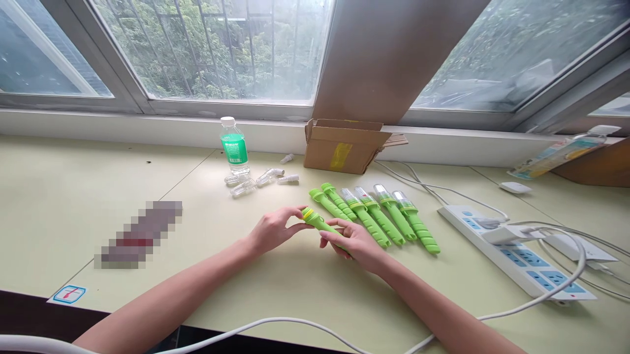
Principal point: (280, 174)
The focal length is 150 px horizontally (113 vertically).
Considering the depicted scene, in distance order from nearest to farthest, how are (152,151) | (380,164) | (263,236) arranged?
(263,236) < (380,164) < (152,151)

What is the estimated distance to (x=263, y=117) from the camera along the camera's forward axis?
1.938 feet

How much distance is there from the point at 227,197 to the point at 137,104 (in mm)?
625

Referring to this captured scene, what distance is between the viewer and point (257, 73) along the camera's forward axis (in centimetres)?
404.2

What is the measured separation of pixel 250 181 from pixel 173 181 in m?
0.24

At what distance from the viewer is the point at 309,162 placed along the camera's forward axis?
52.1cm

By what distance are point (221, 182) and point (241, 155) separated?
13.2 centimetres

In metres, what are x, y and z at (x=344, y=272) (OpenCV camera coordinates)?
(0.118, 0.240, 0.283)

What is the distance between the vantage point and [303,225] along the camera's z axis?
11.38 inches

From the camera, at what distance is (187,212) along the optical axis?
398mm

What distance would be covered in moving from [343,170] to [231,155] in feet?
1.19

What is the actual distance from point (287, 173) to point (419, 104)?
70.9 centimetres

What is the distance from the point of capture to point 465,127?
0.59 metres

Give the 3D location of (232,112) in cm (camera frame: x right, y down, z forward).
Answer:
(-18.3, -31.0, 58.7)

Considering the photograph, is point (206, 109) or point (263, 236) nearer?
point (263, 236)

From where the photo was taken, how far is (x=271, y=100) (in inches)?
21.37

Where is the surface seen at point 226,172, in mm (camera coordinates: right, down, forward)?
(-182, -4, 522)

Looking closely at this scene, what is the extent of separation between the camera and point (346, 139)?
44.6cm

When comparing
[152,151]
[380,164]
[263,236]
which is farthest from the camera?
[152,151]

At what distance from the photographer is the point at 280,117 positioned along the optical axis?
588 mm

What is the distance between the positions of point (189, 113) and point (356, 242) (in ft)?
2.48

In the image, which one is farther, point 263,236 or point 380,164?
point 380,164
